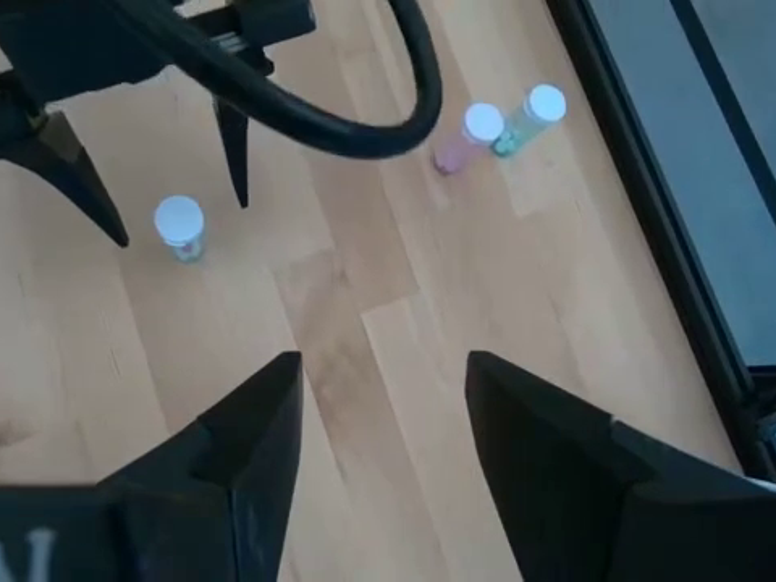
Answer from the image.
Q: Which side of the photo is the white cap located at column 178, row 219 not on, right or left?
A: right
Q: Which of the two gets the smaller horizontal pixel coordinate, the small bottle located at column 463, row 146 or the white cap located at column 178, row 219?
A: the white cap
